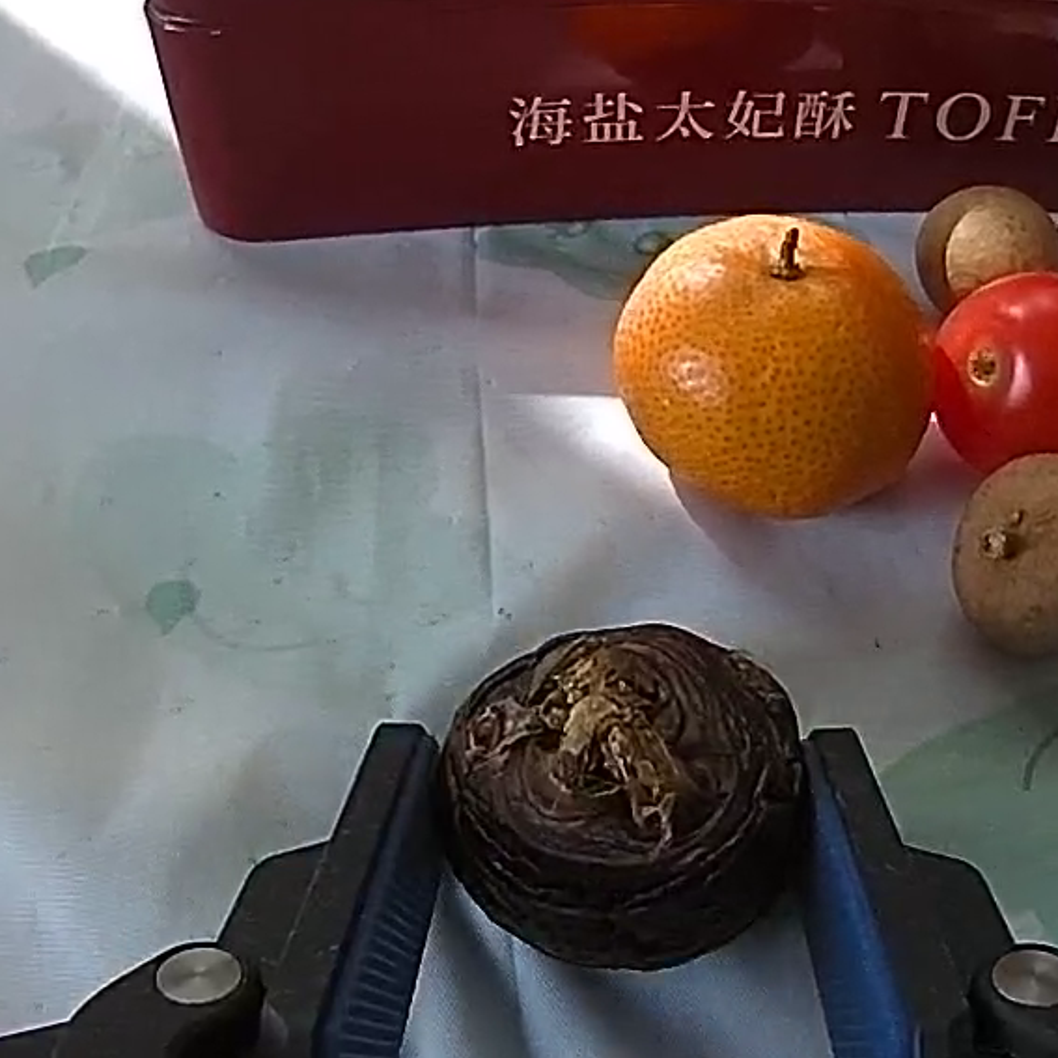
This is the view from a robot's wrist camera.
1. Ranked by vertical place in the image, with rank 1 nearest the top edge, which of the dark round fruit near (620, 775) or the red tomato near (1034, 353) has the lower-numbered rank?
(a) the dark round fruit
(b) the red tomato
b
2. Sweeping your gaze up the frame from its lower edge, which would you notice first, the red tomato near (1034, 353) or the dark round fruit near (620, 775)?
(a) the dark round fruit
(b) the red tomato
a
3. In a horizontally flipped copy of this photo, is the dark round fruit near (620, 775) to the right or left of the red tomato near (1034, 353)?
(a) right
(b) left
a
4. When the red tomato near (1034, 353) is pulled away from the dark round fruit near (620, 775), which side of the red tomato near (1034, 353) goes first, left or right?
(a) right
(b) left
a
